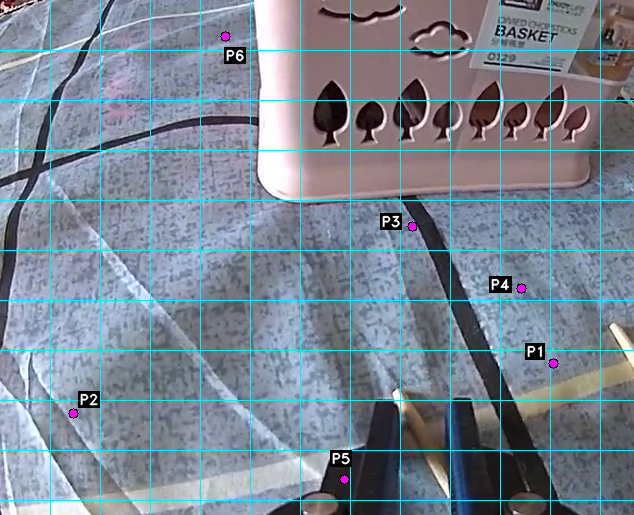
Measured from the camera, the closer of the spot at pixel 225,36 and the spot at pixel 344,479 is the spot at pixel 344,479.
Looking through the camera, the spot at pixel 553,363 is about 0.13 m away.
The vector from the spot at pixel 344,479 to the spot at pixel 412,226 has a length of 0.10 m.
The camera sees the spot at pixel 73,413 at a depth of 0.12 m.
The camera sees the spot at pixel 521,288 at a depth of 0.15 m.
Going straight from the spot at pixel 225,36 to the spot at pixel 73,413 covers 0.23 m.
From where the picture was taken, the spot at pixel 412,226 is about 0.16 m away.
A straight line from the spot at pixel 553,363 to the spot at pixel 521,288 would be 0.03 m long.
